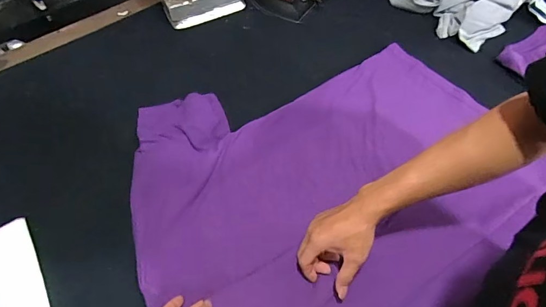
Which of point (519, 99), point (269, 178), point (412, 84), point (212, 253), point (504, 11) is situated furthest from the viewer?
point (504, 11)

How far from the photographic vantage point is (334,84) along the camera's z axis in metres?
0.776

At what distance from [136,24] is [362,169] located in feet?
2.201

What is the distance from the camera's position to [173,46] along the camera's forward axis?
90.6 centimetres

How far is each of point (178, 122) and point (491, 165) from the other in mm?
530

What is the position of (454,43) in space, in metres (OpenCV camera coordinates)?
(0.426, -0.262, 0.868)

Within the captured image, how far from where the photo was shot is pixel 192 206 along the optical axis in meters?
0.643

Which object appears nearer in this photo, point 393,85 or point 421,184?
point 421,184

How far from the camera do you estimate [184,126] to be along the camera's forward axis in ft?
2.339

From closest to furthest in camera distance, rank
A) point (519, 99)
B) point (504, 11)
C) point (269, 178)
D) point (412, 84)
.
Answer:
point (519, 99) < point (269, 178) < point (412, 84) < point (504, 11)

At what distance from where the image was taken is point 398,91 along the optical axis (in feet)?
2.496

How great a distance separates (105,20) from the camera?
3.233 ft

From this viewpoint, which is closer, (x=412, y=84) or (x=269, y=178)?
(x=269, y=178)

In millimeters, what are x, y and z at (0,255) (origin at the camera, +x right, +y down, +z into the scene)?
(-448, 167, 575)

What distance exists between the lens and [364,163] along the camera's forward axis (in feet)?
2.309

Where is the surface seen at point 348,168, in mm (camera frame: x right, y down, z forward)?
(142, 28, 702)

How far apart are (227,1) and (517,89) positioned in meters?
0.706

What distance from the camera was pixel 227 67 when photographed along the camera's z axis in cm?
92.7

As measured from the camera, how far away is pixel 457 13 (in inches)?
34.92

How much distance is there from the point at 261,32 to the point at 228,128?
360 millimetres

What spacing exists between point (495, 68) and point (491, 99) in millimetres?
74

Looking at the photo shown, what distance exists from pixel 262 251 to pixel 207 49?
548 millimetres

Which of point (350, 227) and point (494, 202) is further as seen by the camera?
point (494, 202)
